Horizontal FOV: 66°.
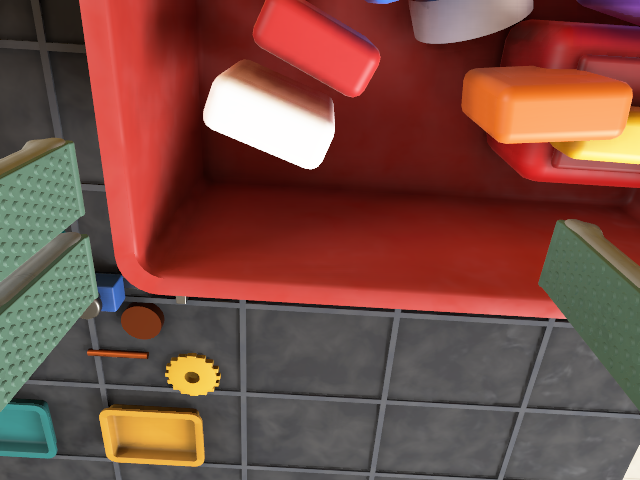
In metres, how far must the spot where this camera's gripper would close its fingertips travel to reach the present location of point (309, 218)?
0.30

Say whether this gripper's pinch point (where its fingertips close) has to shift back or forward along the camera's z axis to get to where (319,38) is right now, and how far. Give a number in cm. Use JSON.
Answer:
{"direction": "forward", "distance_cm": 16.2}

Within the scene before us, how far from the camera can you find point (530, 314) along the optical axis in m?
0.38

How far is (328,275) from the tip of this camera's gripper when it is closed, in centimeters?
20.7

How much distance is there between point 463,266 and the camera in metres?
0.41

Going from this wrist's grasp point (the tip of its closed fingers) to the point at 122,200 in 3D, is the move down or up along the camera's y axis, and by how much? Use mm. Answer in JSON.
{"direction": "up", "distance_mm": 27}

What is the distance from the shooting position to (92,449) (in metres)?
0.76

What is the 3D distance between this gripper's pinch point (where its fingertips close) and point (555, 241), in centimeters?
8.3

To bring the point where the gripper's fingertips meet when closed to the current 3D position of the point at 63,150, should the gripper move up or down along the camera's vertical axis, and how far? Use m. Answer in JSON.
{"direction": "up", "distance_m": 0.028}

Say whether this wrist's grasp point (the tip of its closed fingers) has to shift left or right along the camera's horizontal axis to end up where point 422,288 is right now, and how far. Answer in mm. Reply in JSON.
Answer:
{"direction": "right", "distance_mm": 78}

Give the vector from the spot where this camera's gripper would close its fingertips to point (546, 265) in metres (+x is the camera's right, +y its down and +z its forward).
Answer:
(0.082, 0.010, 0.000)

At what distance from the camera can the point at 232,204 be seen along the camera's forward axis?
1.628ft

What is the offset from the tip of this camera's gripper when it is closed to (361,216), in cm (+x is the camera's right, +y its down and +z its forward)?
(4.2, -2.3, 31.3)

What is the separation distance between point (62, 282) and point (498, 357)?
623mm

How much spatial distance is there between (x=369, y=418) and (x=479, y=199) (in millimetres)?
367

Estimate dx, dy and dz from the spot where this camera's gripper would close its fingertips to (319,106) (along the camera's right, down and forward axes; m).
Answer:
(0.000, -0.098, 0.189)

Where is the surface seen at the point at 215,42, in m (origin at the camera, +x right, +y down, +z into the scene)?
(-0.104, -0.197, 0.490)

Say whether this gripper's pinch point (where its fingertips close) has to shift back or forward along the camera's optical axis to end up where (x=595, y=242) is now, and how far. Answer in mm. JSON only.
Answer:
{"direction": "back", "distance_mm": 22}

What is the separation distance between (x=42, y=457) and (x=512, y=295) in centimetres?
72.8

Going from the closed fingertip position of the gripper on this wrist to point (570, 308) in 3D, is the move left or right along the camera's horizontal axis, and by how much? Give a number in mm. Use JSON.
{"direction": "right", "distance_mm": 82}
